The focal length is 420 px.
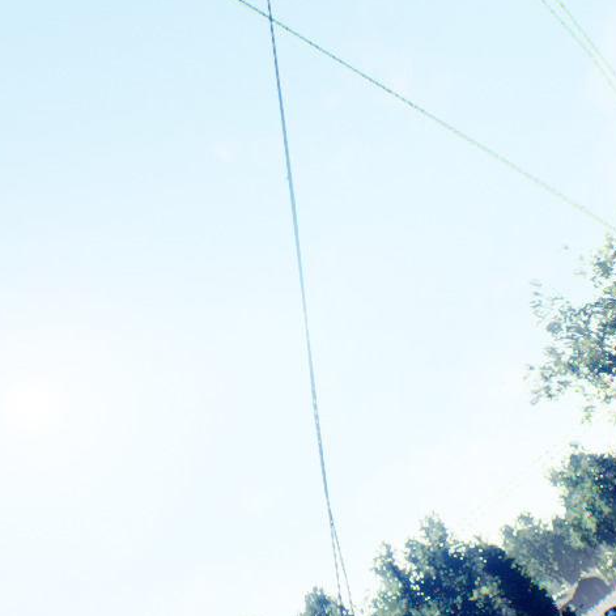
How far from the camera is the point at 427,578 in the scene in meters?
35.3

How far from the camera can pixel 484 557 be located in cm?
3611

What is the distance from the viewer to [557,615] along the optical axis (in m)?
35.3

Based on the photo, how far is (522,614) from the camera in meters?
33.0

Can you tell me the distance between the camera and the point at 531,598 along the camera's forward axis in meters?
34.0

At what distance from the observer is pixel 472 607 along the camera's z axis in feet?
110

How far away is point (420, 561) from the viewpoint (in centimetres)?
3652

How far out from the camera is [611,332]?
3879 centimetres

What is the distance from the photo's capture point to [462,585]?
3514cm
